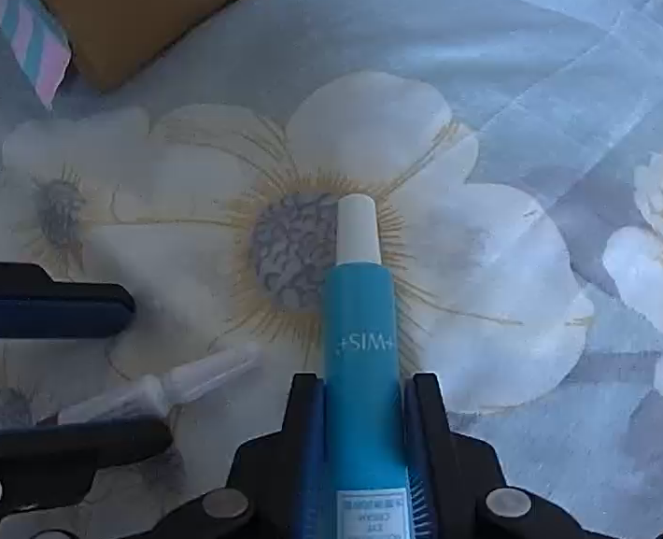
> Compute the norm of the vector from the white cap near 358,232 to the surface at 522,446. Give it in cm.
about 5.8 centimetres
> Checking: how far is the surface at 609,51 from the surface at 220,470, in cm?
about 15.0 centimetres
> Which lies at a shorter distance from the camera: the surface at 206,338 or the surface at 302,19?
the surface at 206,338
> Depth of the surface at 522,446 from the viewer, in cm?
about 10.9 centimetres
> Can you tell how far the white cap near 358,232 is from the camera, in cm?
about 12.7 centimetres
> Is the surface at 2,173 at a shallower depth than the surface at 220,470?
nope
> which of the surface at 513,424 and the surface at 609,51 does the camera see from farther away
the surface at 609,51
